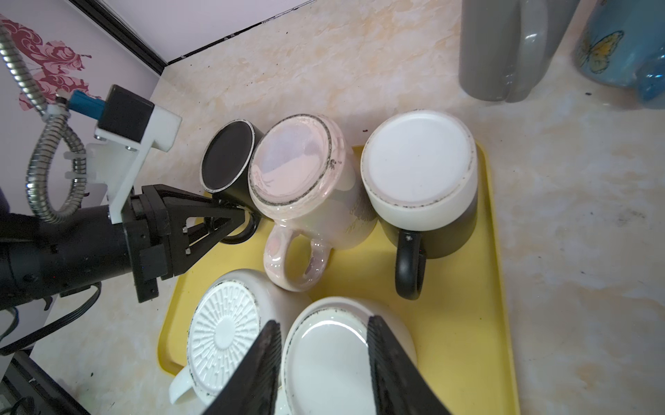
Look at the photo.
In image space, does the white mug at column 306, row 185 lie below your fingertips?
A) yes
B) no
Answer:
B) no
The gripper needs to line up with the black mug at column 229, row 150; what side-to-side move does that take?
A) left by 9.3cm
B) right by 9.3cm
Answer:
A) left by 9.3cm
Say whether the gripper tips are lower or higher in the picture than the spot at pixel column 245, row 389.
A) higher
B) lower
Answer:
A) higher
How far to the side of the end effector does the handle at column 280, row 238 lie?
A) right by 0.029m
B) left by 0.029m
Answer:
B) left by 0.029m
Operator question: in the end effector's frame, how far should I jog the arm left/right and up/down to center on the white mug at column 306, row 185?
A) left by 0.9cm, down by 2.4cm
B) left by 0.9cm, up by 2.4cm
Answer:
B) left by 0.9cm, up by 2.4cm
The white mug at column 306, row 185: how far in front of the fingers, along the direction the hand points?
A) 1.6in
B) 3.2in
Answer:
B) 3.2in
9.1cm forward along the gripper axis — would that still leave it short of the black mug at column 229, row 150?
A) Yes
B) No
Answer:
A) Yes
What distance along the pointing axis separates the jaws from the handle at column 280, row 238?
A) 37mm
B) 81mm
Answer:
B) 81mm
